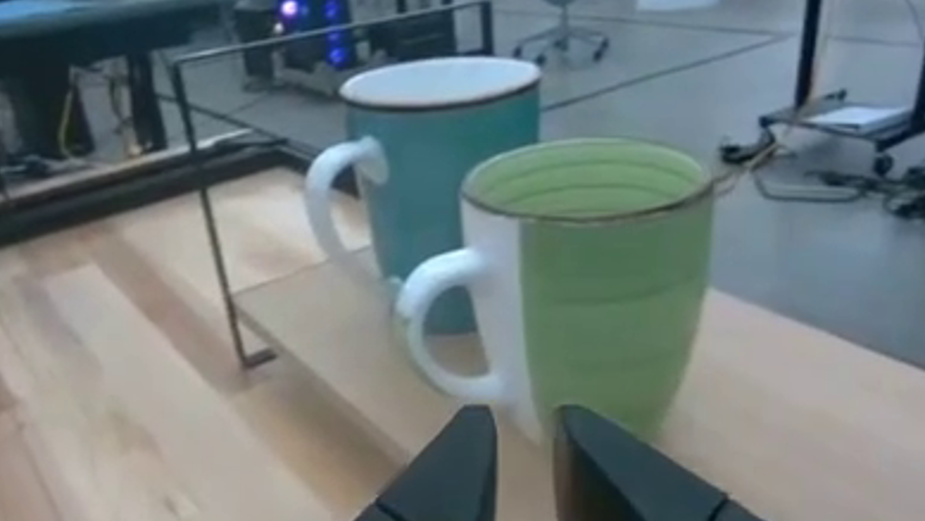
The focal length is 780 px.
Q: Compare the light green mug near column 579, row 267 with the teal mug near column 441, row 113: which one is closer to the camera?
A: It looks like the light green mug is nearer.
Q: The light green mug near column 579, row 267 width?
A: The light green mug near column 579, row 267: about 8.8 centimetres.
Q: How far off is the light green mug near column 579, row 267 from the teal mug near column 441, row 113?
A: I'd say 11.9 centimetres.
